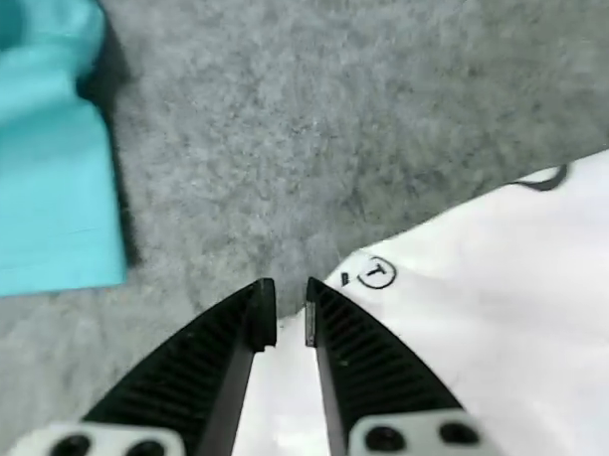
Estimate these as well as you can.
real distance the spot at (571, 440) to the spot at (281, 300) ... 12.0 centimeters
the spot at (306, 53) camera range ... 14.1 centimeters
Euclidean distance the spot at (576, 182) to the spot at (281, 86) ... 10.1 centimeters
